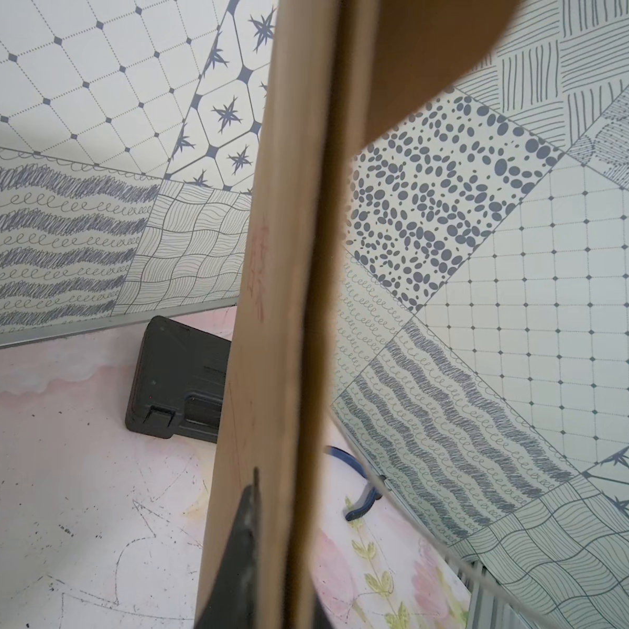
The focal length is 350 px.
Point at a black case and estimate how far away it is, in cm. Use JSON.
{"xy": [177, 389], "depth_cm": 52.3}
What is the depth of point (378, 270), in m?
0.764
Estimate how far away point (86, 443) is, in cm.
46.8
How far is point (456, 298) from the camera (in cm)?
67.3
